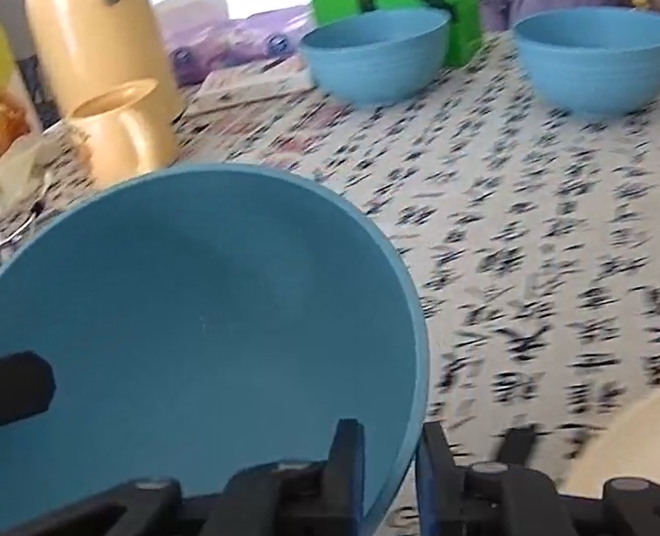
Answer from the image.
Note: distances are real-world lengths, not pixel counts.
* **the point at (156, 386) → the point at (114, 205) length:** 60 millimetres
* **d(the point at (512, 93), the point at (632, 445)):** 425 millimetres
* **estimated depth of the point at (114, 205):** 191 millimetres
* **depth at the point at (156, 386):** 205 millimetres
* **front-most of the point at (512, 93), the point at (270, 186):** the point at (270, 186)
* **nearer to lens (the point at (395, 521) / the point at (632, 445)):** the point at (632, 445)
